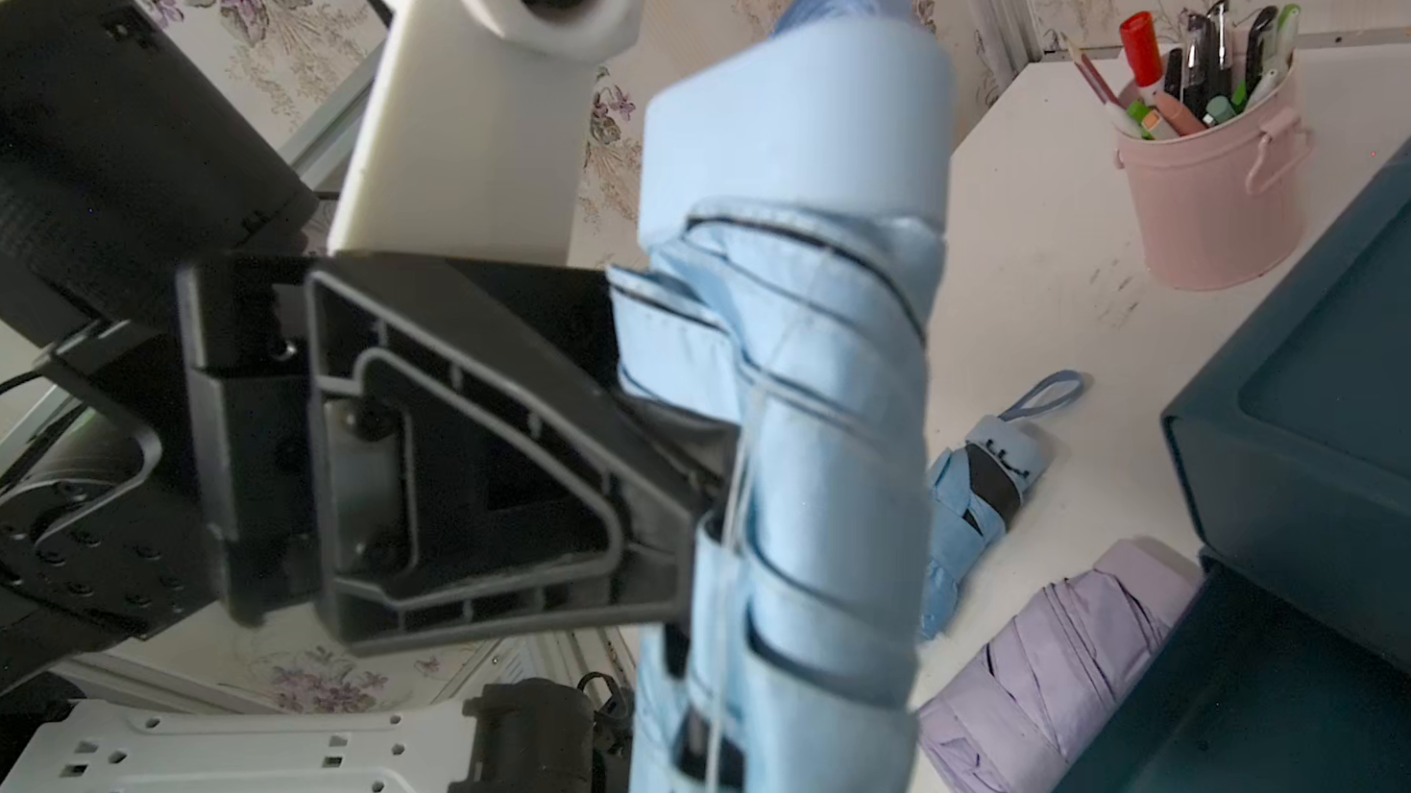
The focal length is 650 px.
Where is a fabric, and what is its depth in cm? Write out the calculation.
Position in the image: (1026, 706)
Opposite edges: (949, 786), (1169, 568)
Apparent size = sqrt((1169 - 949)^2 + (786 - 568)^2) = 310 px
Actual size ≈ 15.2 cm
Depth = focal length * actual size / apparent size = 650 * 15.2 / 310 = 31.9 cm
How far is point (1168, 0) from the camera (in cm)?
60.4
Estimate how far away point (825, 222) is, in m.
0.065
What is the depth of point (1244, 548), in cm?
18.9
